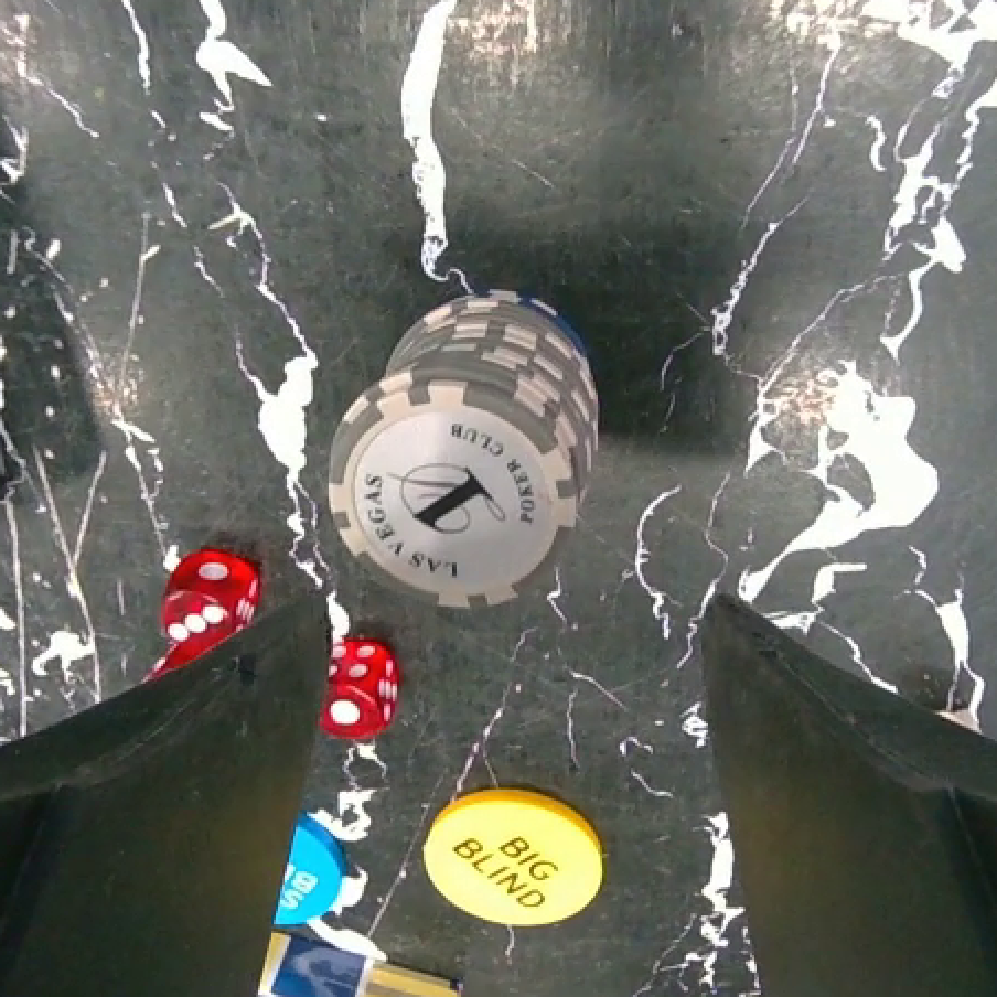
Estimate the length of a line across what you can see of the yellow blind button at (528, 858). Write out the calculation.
Real size ≈ 5.0 cm
Edge pixels: (424, 858), (601, 858)
Apparent size = 601 − 424 = 177 px
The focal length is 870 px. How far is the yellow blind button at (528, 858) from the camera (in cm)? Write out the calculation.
Depth = focal length × real size / apparent size = 870 × 5.0 / 177 = 24.6 cm
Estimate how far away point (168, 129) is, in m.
0.165
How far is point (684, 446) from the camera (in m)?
0.183
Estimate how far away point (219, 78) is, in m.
0.159
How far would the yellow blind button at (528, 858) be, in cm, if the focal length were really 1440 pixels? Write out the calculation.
Depth = focal length × real size / apparent size = 1440 × 5.0 / 177 = 40.7 cm
